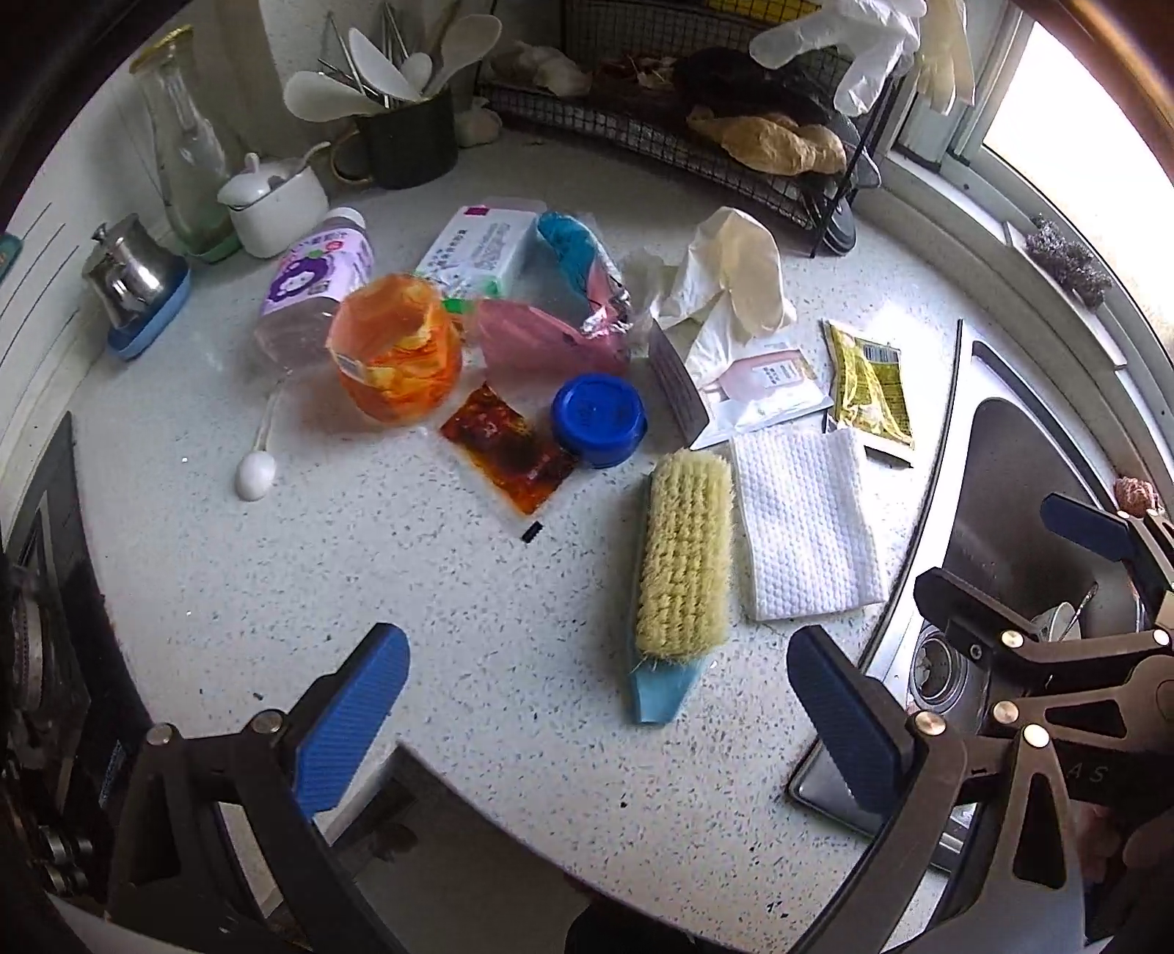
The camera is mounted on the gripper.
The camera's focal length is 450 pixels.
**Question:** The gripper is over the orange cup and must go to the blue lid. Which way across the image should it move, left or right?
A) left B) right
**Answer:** B

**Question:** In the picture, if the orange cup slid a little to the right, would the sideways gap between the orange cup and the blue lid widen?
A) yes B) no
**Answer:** B

